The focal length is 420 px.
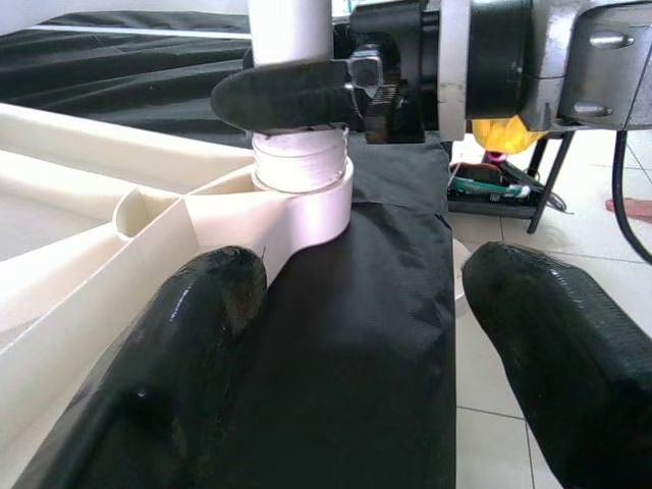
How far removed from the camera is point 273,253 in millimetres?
236

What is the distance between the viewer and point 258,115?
188mm

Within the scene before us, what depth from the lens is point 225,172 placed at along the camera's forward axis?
265 mm

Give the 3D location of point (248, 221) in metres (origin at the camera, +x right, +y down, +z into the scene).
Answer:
(-0.042, -0.013, 0.215)

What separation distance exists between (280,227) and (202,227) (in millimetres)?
43

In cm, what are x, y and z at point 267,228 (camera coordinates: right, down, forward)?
(-3.3, -0.9, 22.2)

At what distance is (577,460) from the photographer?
0.211 feet

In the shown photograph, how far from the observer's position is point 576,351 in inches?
2.48

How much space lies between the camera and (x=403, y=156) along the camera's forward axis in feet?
1.216

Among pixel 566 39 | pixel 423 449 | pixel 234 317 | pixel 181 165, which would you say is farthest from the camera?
pixel 181 165

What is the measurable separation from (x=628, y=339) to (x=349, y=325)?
0.567ft

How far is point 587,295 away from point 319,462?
14.3 centimetres

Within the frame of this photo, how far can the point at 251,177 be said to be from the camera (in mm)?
238

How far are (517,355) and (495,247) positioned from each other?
0.083ft

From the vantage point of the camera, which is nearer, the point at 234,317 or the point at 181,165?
the point at 234,317

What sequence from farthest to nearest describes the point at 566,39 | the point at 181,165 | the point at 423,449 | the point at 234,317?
the point at 181,165 → the point at 423,449 → the point at 566,39 → the point at 234,317

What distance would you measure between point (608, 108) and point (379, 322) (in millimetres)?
144

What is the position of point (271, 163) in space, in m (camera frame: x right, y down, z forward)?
(-0.031, -0.044, 0.220)

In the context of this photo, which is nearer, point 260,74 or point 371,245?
point 260,74

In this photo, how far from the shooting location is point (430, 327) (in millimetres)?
227

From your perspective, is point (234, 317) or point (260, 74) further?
point (260, 74)

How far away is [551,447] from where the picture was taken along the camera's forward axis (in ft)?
0.228

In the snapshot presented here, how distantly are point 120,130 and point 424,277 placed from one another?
0.220 metres
